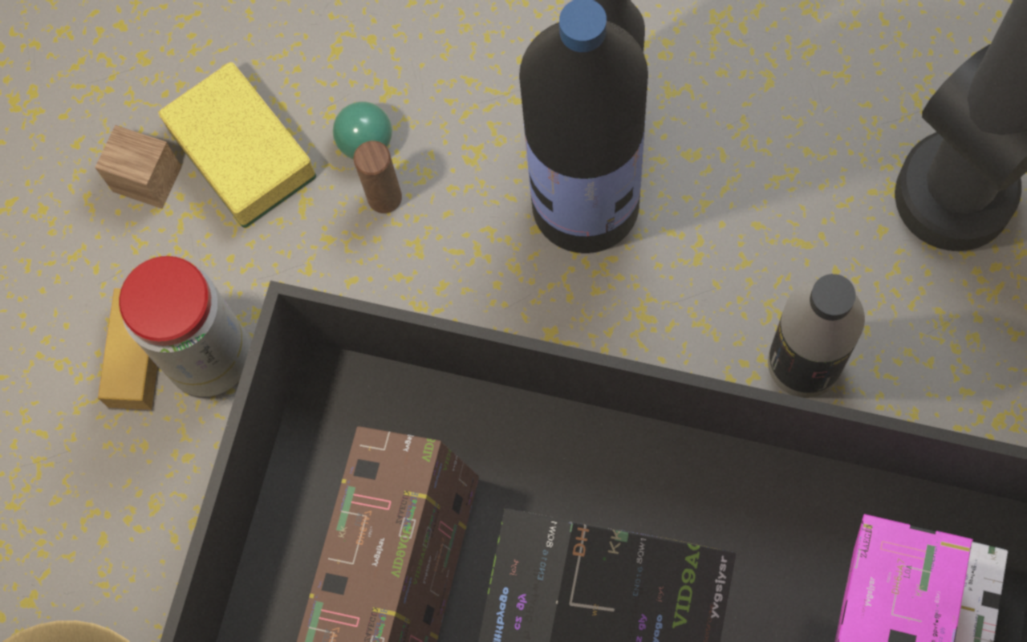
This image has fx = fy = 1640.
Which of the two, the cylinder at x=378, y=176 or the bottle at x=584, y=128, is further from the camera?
The cylinder.

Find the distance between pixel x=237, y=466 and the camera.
1.19 metres.

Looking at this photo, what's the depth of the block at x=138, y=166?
1.31 metres.

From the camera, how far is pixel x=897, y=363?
1.29 metres.

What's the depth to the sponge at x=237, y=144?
1.33 metres.

